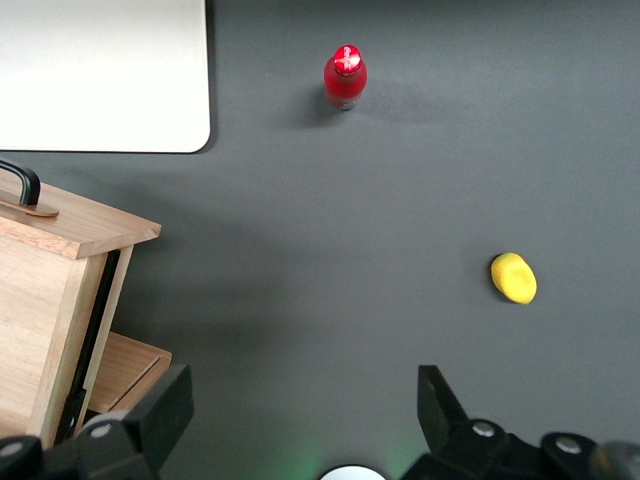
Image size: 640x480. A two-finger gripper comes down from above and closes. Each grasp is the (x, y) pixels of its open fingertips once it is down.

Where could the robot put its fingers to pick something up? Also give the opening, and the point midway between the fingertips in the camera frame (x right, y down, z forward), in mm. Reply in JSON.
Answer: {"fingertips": [[323, 93], [372, 41]], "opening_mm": 74, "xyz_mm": [25, -184, 409]}

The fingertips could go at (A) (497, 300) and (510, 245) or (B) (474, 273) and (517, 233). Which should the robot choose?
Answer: A

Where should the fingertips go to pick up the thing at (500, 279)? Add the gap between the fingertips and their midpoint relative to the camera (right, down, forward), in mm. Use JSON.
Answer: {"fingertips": [[486, 288], [532, 264]], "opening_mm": 79, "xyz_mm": [290, 57, 600]}

